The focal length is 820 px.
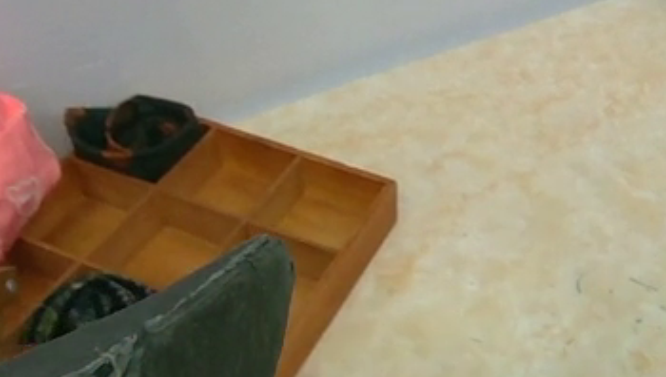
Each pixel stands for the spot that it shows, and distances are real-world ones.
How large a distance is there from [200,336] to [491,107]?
2.463 ft

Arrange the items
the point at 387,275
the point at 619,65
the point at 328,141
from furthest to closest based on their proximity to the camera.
the point at 619,65
the point at 328,141
the point at 387,275

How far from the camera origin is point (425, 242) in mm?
710

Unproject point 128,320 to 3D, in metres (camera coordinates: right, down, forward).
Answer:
(-0.024, 0.016, 0.110)

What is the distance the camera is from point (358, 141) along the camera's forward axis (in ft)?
2.659

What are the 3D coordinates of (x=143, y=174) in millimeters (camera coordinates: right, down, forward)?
(-149, -13, 726)

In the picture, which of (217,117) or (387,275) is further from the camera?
(217,117)

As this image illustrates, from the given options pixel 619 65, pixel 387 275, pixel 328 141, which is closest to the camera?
pixel 387 275

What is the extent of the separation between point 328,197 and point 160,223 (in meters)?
0.135

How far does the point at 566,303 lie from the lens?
0.650m

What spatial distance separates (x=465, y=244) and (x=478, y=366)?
12.3 centimetres

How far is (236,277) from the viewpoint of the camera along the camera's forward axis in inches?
5.06

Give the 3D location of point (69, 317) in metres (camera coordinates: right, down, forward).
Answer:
(-0.168, 0.084, 0.601)

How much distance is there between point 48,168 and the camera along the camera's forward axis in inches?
27.14

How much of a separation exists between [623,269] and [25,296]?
1.519 ft

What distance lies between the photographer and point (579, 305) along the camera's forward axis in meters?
0.649

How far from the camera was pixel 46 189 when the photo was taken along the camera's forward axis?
68.3 centimetres

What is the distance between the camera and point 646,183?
74.4 cm

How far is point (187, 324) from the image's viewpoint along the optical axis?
0.111m

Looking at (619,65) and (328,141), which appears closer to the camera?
(328,141)

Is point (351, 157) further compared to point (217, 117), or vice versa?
point (217, 117)

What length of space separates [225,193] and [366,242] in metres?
0.150

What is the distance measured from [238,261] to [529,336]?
0.536 meters
